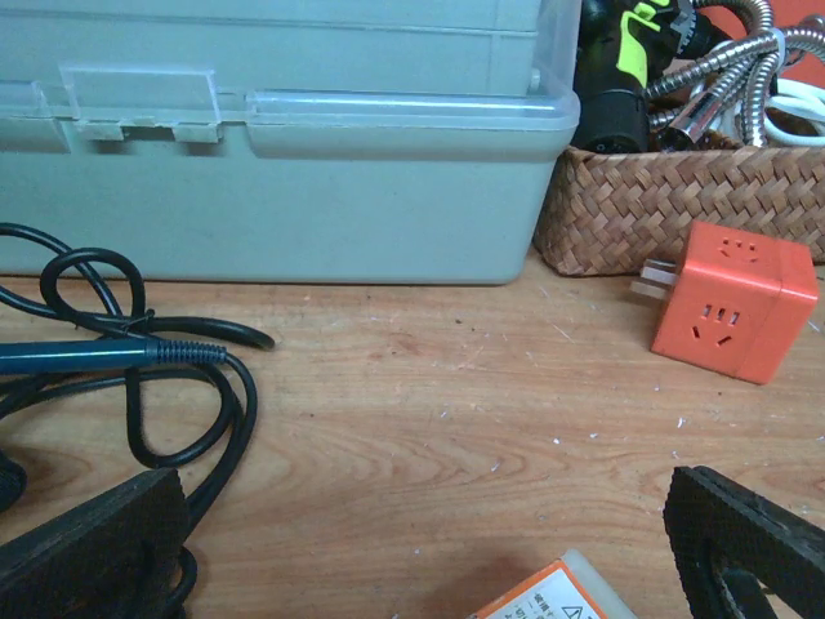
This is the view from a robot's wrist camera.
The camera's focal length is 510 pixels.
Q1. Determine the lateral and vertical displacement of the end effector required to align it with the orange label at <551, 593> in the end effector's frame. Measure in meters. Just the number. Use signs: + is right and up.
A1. 0.036, -0.062

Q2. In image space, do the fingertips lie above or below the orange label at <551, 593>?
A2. above

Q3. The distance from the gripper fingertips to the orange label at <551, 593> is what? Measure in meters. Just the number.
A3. 0.075

